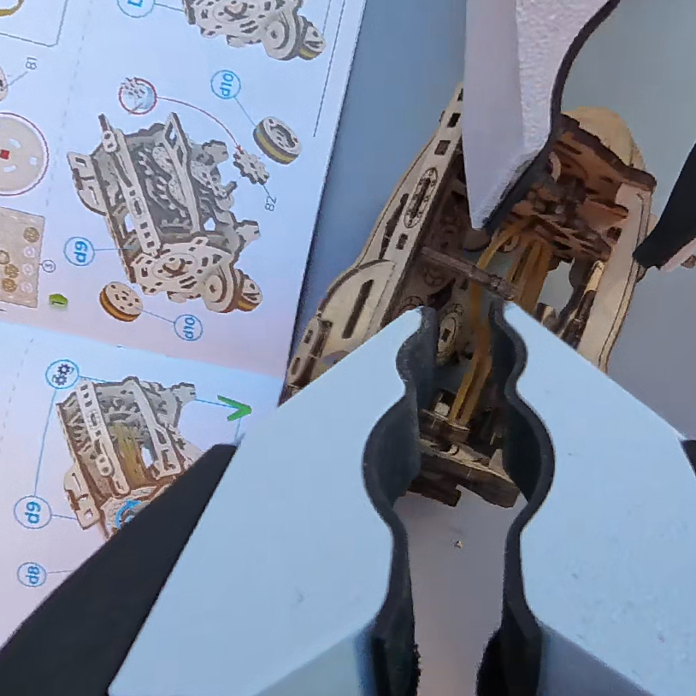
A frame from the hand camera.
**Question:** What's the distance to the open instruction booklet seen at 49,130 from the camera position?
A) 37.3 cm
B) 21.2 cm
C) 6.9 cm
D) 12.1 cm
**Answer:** B)

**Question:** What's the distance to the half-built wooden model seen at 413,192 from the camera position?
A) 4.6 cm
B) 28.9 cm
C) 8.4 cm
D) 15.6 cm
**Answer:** D)

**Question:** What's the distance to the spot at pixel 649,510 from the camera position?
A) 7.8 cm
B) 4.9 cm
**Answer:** A)

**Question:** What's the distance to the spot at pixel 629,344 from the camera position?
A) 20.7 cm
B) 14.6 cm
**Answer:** A)

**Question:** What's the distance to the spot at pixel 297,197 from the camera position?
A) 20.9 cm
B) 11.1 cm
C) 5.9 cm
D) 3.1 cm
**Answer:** A)

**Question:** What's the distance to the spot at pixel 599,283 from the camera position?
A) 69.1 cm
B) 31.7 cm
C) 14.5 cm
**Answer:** C)

